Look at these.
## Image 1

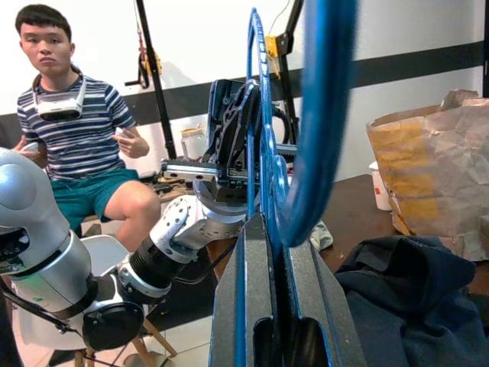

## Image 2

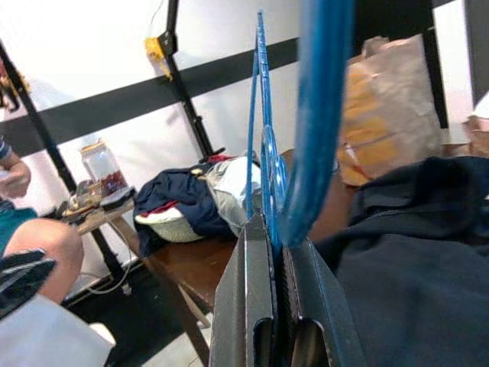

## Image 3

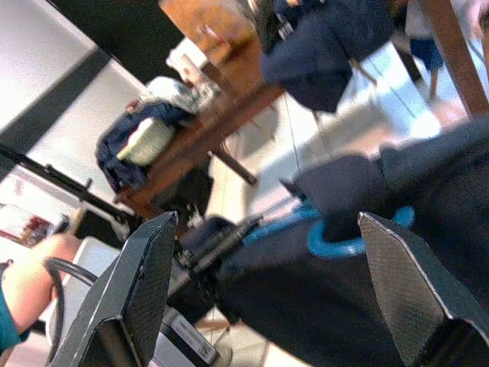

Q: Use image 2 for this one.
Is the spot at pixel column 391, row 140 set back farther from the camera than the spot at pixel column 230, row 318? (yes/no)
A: Yes
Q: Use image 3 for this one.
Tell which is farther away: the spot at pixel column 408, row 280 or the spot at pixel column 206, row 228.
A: The spot at pixel column 206, row 228
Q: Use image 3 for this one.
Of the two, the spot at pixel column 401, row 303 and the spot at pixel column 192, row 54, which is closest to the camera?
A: The spot at pixel column 401, row 303
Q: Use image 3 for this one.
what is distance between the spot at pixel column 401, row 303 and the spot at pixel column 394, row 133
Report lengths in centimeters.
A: 125.9 cm
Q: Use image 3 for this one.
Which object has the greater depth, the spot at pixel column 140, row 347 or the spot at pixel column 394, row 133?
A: The spot at pixel column 394, row 133
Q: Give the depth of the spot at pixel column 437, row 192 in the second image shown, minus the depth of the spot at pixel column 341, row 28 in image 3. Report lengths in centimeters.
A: -29.0 cm
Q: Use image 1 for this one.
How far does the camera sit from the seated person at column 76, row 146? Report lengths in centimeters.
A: 109.2 cm
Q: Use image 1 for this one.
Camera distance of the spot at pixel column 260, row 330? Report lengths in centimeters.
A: 6.4 cm
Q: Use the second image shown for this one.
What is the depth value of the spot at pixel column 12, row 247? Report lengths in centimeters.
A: 85.1 cm
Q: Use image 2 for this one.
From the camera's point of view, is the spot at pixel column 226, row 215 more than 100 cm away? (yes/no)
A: No
